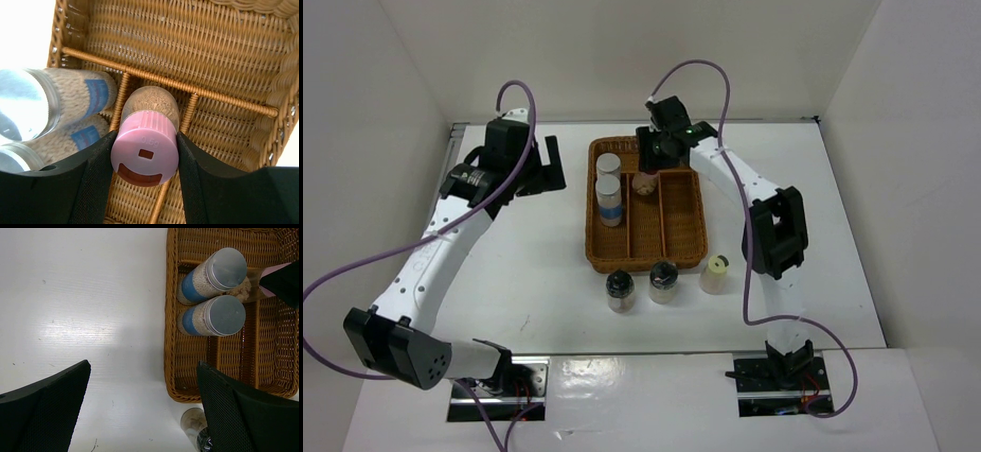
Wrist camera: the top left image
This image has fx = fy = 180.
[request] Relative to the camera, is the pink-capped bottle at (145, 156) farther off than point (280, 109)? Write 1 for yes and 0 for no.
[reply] 0
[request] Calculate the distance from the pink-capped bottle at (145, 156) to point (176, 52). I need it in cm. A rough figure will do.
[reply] About 17 cm apart.
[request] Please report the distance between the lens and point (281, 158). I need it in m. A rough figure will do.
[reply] It's roughly 0.25 m from the lens.
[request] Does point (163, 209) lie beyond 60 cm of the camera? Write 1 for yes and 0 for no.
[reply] 0
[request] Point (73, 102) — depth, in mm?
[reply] About 164 mm from the camera.
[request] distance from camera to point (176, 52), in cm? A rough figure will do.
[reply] Roughly 25 cm from the viewpoint.
